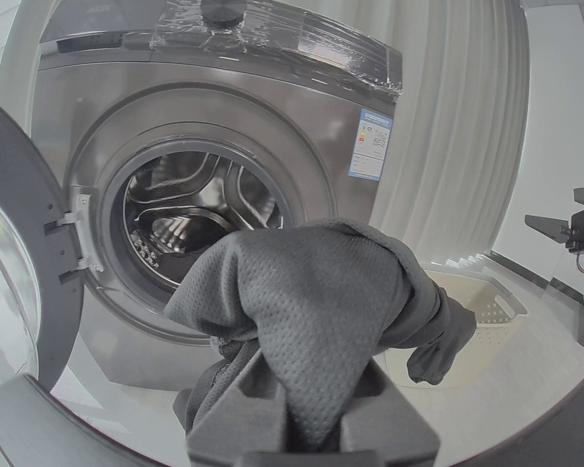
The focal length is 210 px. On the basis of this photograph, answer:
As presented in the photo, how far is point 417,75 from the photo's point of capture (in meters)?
0.66

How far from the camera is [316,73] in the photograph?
23.2 cm

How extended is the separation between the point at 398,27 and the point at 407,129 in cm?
48.7

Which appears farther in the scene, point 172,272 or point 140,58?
point 172,272

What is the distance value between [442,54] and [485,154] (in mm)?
788

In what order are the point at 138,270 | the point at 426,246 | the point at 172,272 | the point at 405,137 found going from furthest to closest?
the point at 426,246, the point at 405,137, the point at 172,272, the point at 138,270

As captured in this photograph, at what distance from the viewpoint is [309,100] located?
0.824ft

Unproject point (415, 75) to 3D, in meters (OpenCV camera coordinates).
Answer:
(0.533, -0.679, 0.662)

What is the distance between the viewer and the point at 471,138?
2.990 ft

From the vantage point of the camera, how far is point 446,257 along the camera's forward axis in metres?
1.32

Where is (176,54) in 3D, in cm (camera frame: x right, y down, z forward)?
(-14.9, -21.4, 18.4)

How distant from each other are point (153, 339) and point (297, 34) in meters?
0.58

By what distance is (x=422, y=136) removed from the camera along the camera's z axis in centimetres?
81.6

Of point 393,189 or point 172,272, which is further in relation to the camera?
point 393,189

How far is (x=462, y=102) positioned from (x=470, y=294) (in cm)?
100.5

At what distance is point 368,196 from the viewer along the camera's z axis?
0.34 metres

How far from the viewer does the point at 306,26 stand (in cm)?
20.2

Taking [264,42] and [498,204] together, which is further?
[498,204]

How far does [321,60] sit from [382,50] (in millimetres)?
124

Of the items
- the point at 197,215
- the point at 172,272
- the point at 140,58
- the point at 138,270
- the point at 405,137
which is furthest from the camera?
the point at 405,137

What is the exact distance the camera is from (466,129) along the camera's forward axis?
0.87m

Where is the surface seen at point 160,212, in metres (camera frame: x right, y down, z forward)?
(-0.381, -0.053, 0.550)

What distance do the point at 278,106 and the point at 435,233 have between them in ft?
4.27
